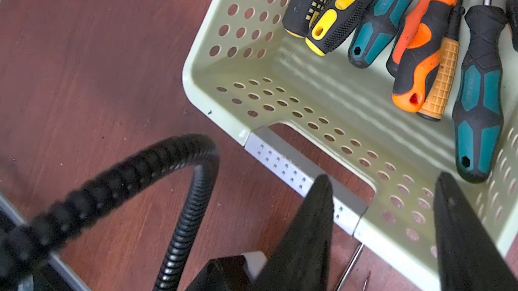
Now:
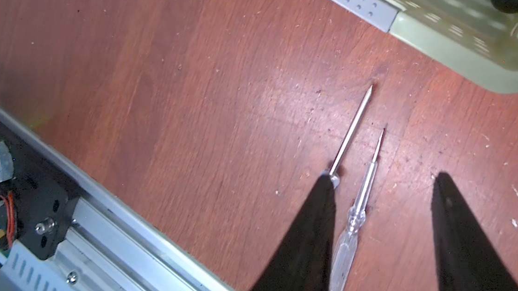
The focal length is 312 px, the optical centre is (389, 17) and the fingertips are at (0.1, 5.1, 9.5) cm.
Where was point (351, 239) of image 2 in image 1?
out of view
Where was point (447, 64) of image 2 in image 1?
[402, 271]
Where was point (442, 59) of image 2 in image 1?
[398, 266]
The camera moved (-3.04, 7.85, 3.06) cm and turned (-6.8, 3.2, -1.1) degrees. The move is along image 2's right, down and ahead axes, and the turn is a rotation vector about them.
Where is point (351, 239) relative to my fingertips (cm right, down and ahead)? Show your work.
Same point in image 1: out of view, so can't triangulate
Depth ≈ 22.6 cm
Right of the camera ≈ -2.7 cm
Down from the camera ≈ 15.1 cm
From the fingertips = (right, down, depth) - fingertips = (-2.7, 15.1, 22.6) - (0.1, 5.1, 9.5) = (-2.8, 10.0, 13.1) cm
Between the fingers? no
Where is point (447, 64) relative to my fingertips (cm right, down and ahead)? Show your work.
Same point in image 1: (402, 271)
Lens distortion: small, but non-square pixels can throw off triangulation
Depth ≈ 13.2 cm
Right of the camera ≈ 2.5 cm
Down from the camera ≈ 1.8 cm
From the fingertips = (right, down, depth) - fingertips = (2.5, 1.8, 13.2) - (0.1, 5.1, 9.5) = (2.4, -3.3, 3.7) cm
Between the fingers? no
